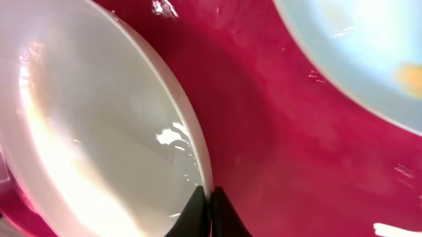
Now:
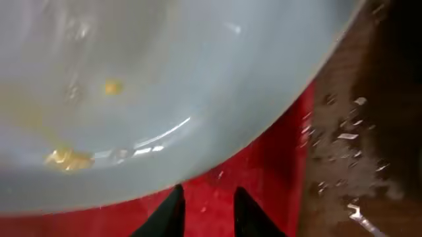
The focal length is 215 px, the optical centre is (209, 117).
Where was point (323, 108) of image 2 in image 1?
out of view
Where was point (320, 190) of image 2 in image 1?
out of view
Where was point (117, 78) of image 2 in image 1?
out of view
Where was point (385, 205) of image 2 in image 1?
out of view
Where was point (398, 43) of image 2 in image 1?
out of view
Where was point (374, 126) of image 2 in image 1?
out of view
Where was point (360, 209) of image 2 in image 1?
out of view
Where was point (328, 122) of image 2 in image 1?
out of view
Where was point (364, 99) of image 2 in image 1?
out of view
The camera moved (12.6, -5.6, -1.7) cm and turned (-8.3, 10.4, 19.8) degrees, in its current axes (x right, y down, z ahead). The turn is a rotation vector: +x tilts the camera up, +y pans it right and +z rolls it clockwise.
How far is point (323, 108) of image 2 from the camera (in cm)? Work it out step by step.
In image 1: out of view, so can't triangulate
Depth by eye ≈ 9.5 cm
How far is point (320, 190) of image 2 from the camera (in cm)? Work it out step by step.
In image 1: out of view, so can't triangulate
Depth by eye ≈ 11.6 cm
